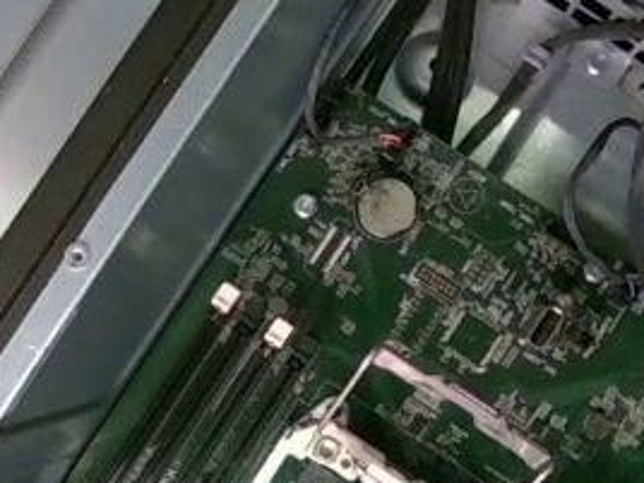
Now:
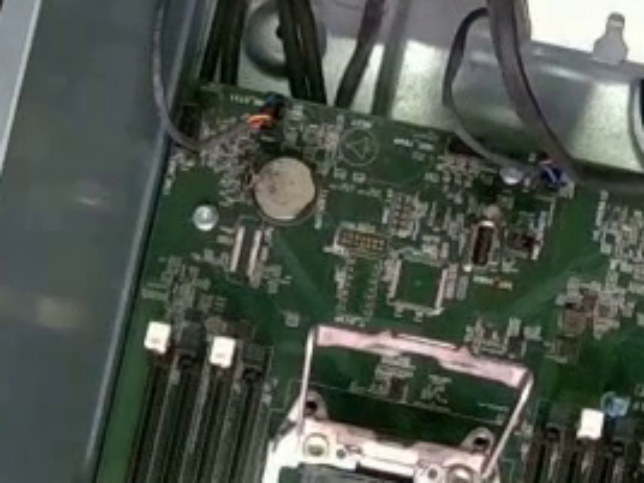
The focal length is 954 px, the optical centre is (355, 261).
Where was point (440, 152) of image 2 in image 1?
[538, 229]
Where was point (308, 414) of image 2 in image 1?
[333, 418]
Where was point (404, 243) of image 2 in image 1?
[474, 298]
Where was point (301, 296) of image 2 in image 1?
[363, 309]
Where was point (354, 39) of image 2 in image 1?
[497, 95]
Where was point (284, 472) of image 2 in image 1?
[289, 460]
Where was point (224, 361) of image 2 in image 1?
[276, 342]
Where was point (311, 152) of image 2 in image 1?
[422, 184]
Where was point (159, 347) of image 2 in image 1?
[223, 307]
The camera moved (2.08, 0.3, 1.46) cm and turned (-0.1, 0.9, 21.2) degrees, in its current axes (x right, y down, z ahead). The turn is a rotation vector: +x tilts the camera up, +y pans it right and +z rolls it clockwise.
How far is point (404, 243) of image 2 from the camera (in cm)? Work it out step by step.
In image 1: (474, 298)
Lens distortion: small
With the camera's turn undone = (474, 298) rotated by (0.1, -0.9, -21.2) degrees = (464, 254)
Shift in x = 464 − 404 = 60 px
Pixels from centre = 464 − 355 = 109 px
Depth = (focal length × move right − pixels from centre × move ahead) / shift = (954 × 2.08 − 109 × 1.46) / 60 = (1984.32 − 159.14) / 60 = 1825.18 / 60 = 30.4 cm
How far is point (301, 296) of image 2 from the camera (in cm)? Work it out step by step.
In image 1: (363, 309)
Lens distortion: small
With the camera's turn undone = (363, 309) rotated by (0.1, -0.9, -21.2) degrees = (365, 304)
Shift in x = 365 − 301 = 64 px
Pixels from centre = 365 − 355 = 10 px
Depth = (focal length × move right − pixels from centre × move ahead) / shift = (954 × 2.08 − 10 × 1.46) / 64 = (1984.32 − 14.6) / 64 = 1969.72 / 64 = 30.8 cm
